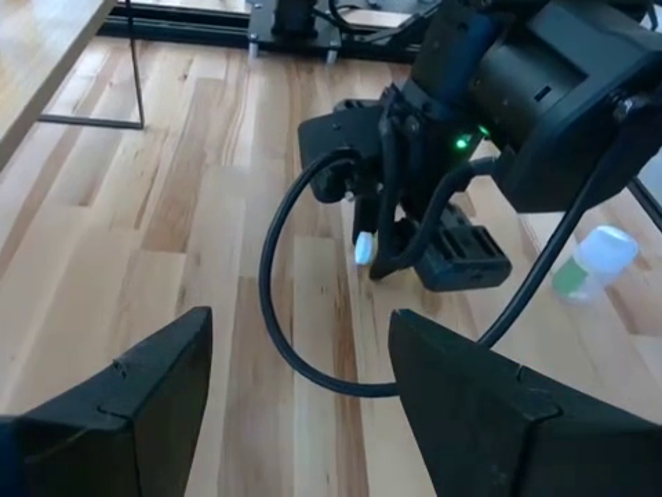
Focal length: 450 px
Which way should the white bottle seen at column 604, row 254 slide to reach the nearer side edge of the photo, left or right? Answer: Right.
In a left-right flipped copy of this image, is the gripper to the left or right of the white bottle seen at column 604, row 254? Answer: Right.
